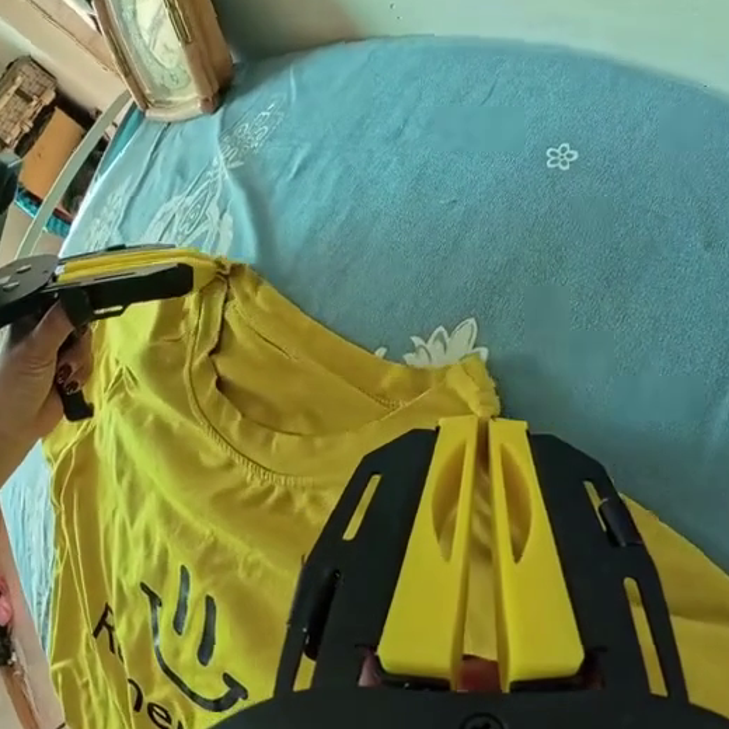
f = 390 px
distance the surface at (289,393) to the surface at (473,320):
5.8 inches
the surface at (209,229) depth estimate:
18.5 inches
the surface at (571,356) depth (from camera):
8.4 inches
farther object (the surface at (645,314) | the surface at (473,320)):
the surface at (473,320)
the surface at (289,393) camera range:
12.0 inches
